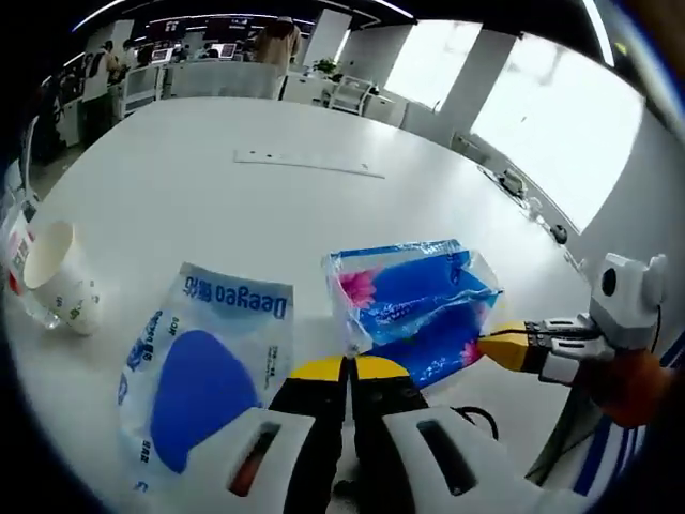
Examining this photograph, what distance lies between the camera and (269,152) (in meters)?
0.365

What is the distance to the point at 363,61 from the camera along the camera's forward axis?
3.746 metres

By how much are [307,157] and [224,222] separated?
23.1cm

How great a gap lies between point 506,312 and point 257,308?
1.131 feet

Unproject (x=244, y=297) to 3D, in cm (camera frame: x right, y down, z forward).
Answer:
(-7.7, 3.1, 15.2)

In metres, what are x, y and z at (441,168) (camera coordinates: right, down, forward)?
(0.317, -0.297, 0.693)

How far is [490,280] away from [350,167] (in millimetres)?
344

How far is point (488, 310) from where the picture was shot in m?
0.153

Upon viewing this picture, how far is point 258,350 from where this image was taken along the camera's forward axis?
0.140 m

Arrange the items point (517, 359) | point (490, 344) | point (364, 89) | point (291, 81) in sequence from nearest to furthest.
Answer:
point (517, 359) < point (490, 344) < point (291, 81) < point (364, 89)

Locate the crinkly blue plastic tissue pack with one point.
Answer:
(412, 300)

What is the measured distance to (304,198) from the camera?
0.299 meters

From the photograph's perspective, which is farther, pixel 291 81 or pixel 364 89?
pixel 364 89

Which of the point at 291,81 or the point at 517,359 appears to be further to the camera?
the point at 291,81

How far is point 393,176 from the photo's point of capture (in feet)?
1.530

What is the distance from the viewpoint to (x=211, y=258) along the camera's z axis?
0.186 metres

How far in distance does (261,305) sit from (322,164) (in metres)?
0.314

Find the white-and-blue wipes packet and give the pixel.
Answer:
[209,375]

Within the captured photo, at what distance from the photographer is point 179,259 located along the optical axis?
0.171 meters
